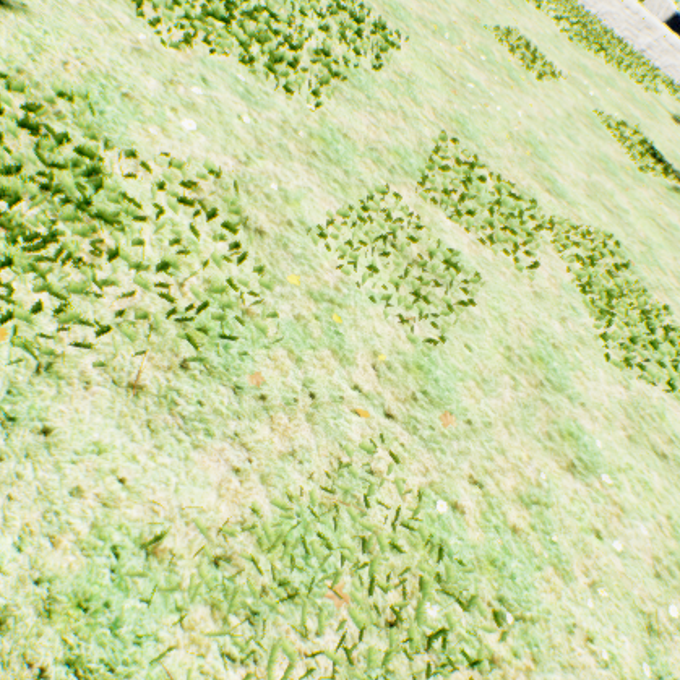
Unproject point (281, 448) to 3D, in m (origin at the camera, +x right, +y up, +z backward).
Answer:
(-0.32, -0.61, -2.86)

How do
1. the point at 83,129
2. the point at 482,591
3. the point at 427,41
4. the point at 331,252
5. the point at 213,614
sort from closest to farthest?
1. the point at 213,614
2. the point at 482,591
3. the point at 83,129
4. the point at 331,252
5. the point at 427,41

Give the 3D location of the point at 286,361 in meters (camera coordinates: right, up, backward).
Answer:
(-0.32, -0.14, -3.21)

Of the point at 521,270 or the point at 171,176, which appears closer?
the point at 171,176

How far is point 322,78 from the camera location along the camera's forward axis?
5254 mm

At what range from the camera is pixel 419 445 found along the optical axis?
3313mm

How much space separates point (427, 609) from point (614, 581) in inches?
63.9

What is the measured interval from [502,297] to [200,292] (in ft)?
9.18

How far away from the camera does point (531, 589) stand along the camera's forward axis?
308 centimetres

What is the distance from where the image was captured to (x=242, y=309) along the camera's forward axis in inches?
129

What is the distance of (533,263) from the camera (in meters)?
5.32

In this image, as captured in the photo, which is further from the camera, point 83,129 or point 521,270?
point 521,270

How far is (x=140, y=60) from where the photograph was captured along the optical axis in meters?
4.18

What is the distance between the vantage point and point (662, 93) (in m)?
13.7

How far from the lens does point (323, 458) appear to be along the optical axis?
295cm

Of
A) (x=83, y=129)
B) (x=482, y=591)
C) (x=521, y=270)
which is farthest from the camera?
(x=521, y=270)

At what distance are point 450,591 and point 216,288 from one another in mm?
2235

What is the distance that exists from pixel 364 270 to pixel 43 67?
255cm

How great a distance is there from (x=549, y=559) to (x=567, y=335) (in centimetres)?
232

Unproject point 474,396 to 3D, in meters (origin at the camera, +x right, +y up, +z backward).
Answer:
(1.01, -0.43, -3.80)

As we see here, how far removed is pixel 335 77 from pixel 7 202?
3681 millimetres

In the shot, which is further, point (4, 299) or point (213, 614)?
point (4, 299)

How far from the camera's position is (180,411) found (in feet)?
8.95
